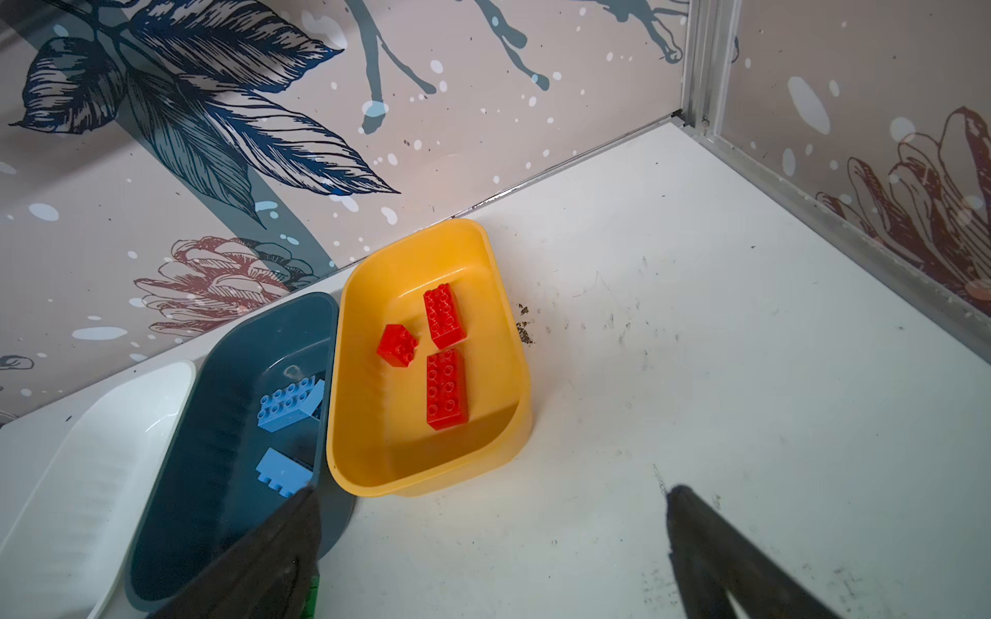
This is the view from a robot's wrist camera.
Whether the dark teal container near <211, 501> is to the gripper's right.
No
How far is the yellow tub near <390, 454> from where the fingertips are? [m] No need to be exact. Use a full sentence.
From the end effector fingertips to the yellow tub near <390, 454> it is 0.25 meters.
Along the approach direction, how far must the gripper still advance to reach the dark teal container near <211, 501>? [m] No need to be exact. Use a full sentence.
Measured along the approach axis, the fingertips are short of the dark teal container near <211, 501> by 0.15 meters.
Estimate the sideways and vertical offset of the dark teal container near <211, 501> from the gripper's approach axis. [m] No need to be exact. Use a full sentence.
The in-plane displacement from the gripper axis to the dark teal container near <211, 501> amounts to 0.26 meters to the left and 0.21 meters down.
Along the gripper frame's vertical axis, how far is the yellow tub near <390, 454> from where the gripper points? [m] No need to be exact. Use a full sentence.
In the gripper frame, the vertical correction needed to align with the yellow tub near <390, 454> is 0.16 meters down.
